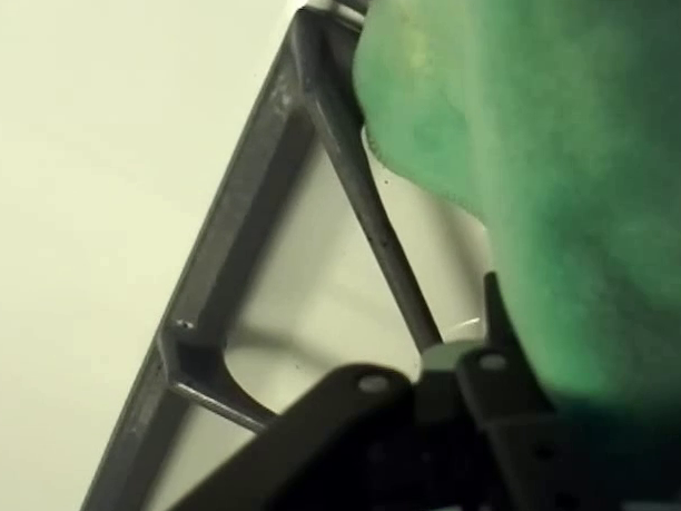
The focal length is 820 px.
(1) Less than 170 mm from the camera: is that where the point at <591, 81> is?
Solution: yes
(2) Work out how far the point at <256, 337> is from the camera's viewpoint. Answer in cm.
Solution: The depth is 28.3 cm.
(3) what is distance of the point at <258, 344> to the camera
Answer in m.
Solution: The point at <258, 344> sits about 0.284 m away.
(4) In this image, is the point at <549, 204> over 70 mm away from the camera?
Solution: yes
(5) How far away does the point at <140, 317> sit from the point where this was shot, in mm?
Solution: I'd estimate 274 mm.
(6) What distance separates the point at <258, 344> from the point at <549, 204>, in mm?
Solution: That's roughly 179 mm.
